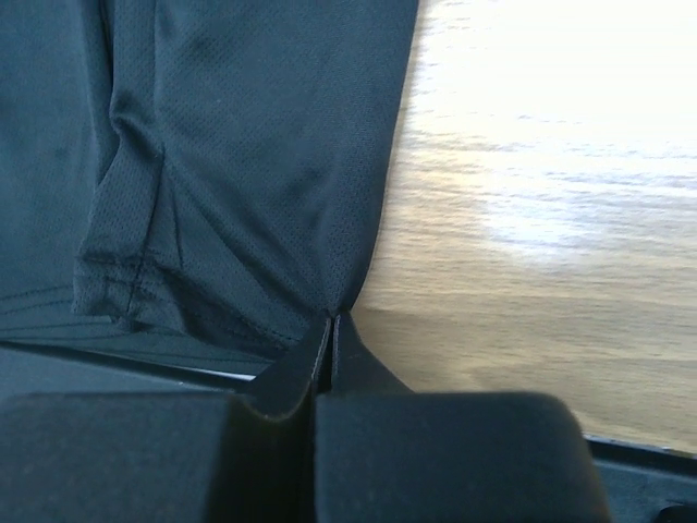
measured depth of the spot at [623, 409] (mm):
141
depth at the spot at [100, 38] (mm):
145
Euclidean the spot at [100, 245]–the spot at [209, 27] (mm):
87
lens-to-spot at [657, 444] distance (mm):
141
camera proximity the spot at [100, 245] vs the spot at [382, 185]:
spot at [382, 185]
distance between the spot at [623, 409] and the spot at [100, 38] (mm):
217
